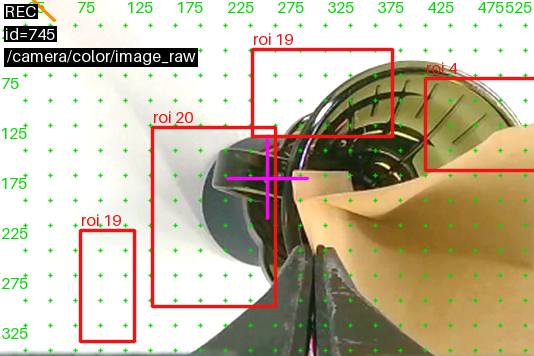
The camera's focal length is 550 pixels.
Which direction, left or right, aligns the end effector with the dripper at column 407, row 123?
right
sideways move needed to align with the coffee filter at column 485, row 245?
60 mm right
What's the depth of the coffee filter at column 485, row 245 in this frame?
193 mm
